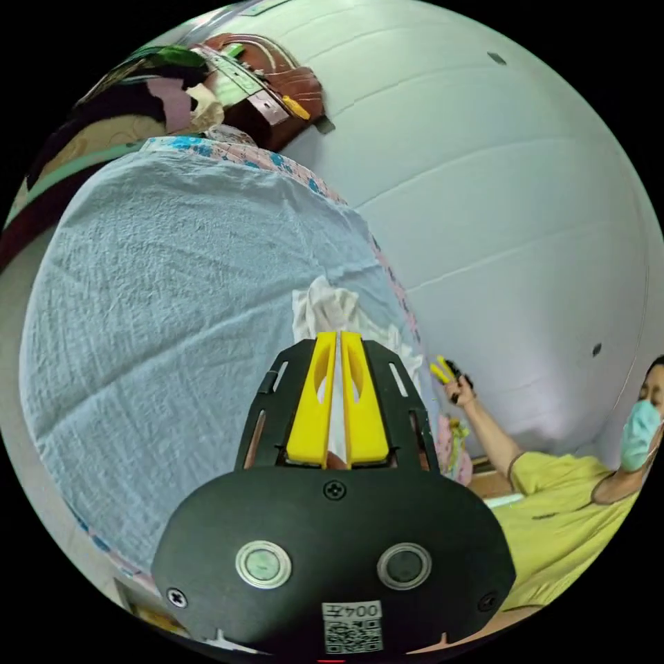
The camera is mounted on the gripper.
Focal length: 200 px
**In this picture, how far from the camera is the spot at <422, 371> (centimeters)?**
82.7 cm

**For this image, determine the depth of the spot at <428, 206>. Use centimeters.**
74.8 cm

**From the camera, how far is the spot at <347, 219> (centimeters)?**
59.1 cm

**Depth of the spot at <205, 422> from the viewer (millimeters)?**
143 mm

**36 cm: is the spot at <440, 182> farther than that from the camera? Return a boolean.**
true

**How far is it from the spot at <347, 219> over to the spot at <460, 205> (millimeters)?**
607 mm

